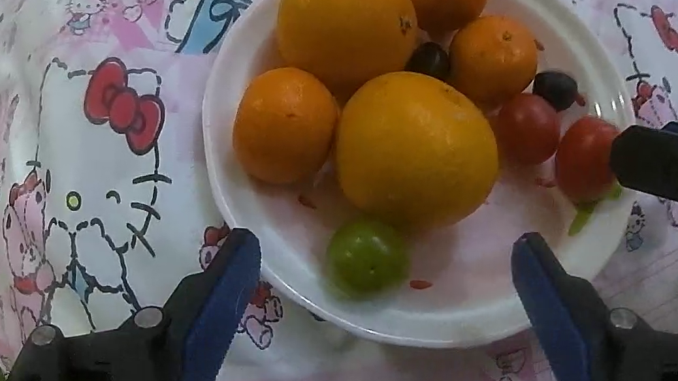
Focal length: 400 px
From the camera's view, which of the two is not the rightmost: the red tomato at (583, 156) or the green fruit at (369, 259)?
Answer:
the green fruit
In standard image pixel coordinates, would the check x(the red tomato at (583, 156)) > x(the green fruit at (369, 259)) pass?
Answer:
yes
With image rows numbered from the top starting at zero, is the row number of the green fruit at (369, 259) smaller than that of the red tomato at (583, 156)?
Answer:
no
